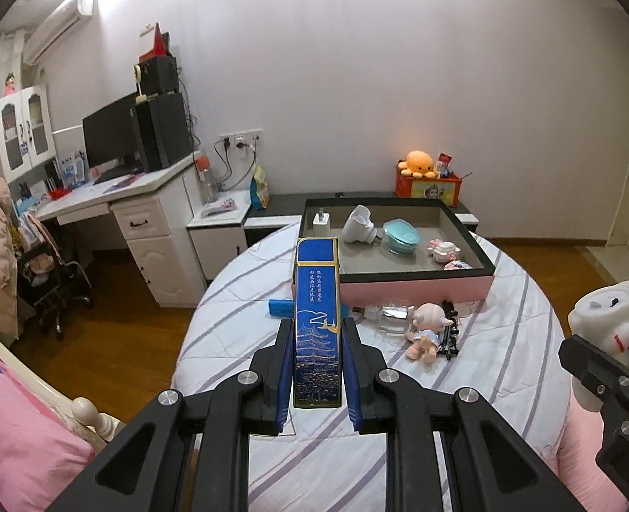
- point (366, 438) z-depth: 200 mm
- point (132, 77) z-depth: 1046 mm
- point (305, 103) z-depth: 1215 mm
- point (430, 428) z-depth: 53 mm
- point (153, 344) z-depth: 1128 mm
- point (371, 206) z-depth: 508 mm
